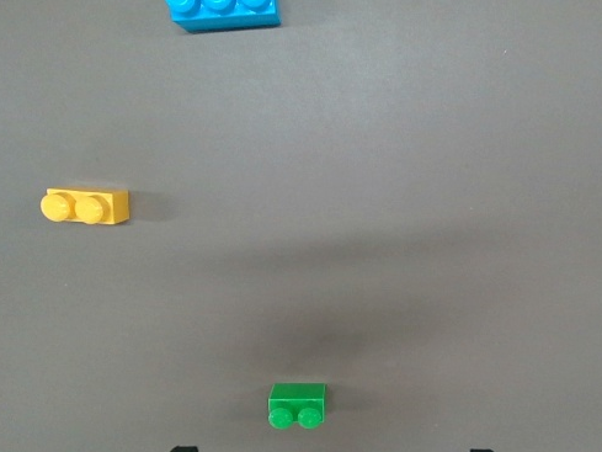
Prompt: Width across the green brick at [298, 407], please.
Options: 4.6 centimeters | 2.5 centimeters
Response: 4.6 centimeters

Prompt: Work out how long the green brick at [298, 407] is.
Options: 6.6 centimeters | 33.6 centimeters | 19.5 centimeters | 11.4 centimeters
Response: 6.6 centimeters

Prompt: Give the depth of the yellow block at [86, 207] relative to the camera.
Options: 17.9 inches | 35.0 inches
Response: 17.9 inches

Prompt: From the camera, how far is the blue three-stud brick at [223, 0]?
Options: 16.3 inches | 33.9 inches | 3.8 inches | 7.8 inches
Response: 16.3 inches

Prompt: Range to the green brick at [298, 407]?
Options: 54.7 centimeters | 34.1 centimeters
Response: 54.7 centimeters

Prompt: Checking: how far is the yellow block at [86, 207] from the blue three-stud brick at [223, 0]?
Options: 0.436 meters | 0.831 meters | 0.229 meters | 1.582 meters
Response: 0.229 meters

